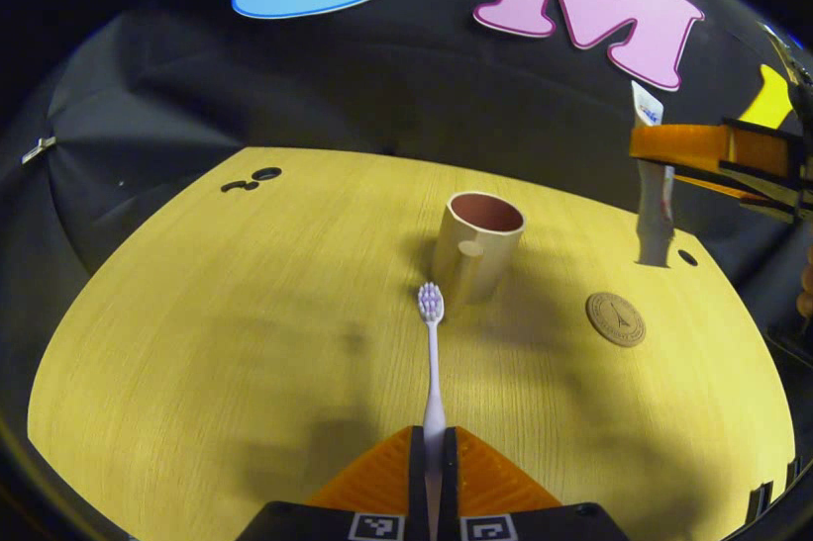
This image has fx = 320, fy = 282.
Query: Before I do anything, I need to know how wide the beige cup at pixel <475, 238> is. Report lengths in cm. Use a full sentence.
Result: The beige cup at pixel <475, 238> is approximately 7.1 centimetres in width.
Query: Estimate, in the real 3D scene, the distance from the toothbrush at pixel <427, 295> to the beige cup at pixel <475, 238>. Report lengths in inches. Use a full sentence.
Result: The real-world distance between the toothbrush at pixel <427, 295> and the beige cup at pixel <475, 238> is approximately 4.3 inches.
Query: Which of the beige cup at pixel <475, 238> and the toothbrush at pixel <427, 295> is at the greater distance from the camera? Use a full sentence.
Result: Ranking the beige cup at pixel <475, 238> and the toothbrush at pixel <427, 295> by depth, the farther comes out as the beige cup.
